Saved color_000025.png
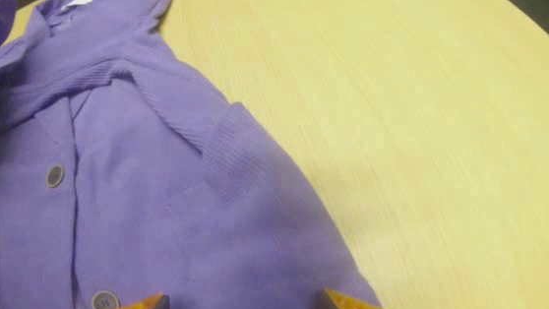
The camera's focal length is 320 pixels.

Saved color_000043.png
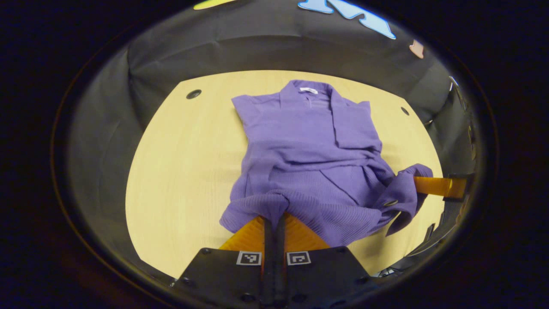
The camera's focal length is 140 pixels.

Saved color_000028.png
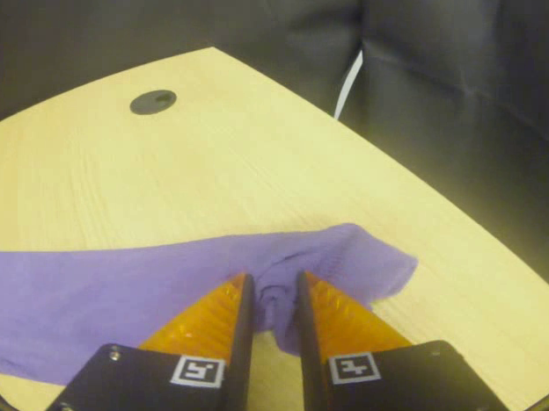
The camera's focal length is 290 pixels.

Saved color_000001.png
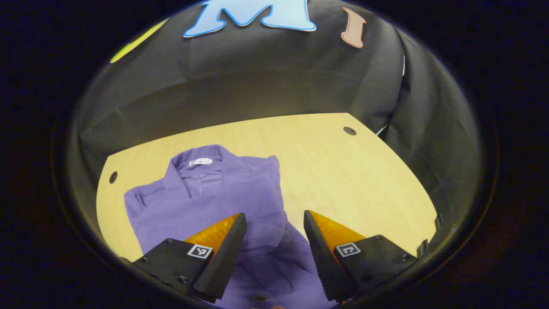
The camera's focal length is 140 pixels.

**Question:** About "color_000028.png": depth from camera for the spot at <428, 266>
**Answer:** Approximately 5.6 in.

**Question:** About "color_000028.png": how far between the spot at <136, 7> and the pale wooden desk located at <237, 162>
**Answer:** Approximately 12.8 in.

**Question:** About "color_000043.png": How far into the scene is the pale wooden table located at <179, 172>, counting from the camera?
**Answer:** Approximately 10.0 in.

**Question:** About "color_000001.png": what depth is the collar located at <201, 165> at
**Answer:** Approximately 10.8 in.

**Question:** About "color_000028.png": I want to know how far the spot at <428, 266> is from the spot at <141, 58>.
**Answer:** Approximately 17.5 in.

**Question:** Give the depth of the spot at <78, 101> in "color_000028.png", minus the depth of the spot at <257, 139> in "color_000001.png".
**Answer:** -4.9 in.

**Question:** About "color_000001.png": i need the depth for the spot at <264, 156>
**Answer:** Approximately 12.7 in.

